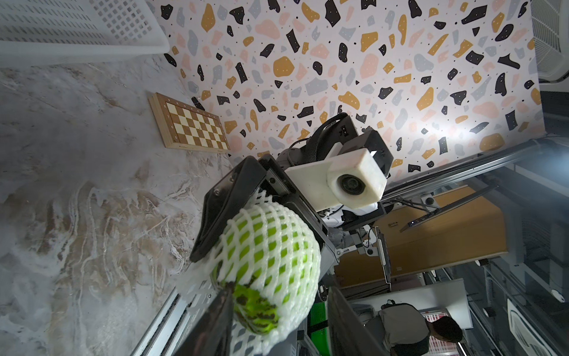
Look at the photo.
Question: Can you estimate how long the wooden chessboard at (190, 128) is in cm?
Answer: 22.9 centimetres

